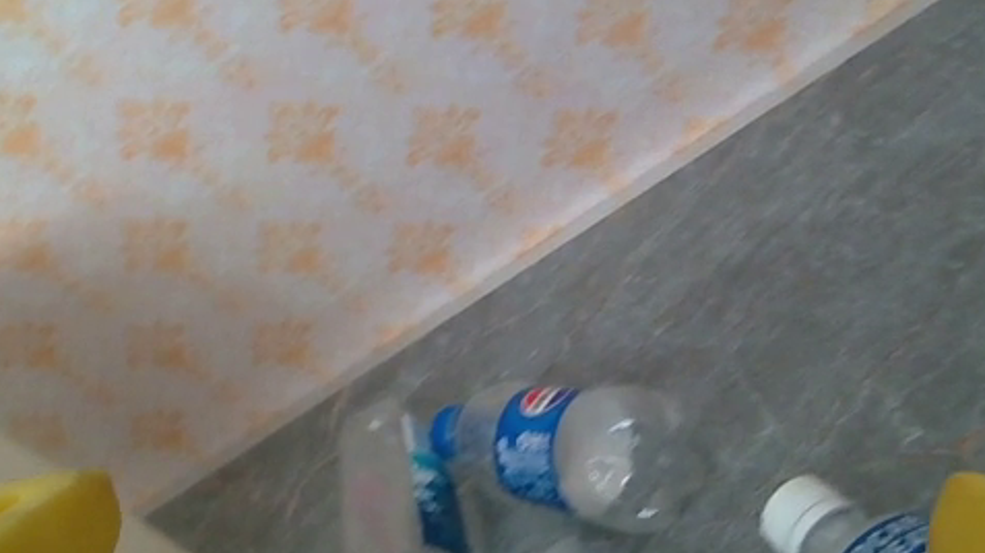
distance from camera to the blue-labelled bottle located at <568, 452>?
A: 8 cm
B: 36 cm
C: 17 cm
B
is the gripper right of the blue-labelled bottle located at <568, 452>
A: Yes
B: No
B
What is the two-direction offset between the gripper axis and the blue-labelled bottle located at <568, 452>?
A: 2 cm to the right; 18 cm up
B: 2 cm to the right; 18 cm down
B
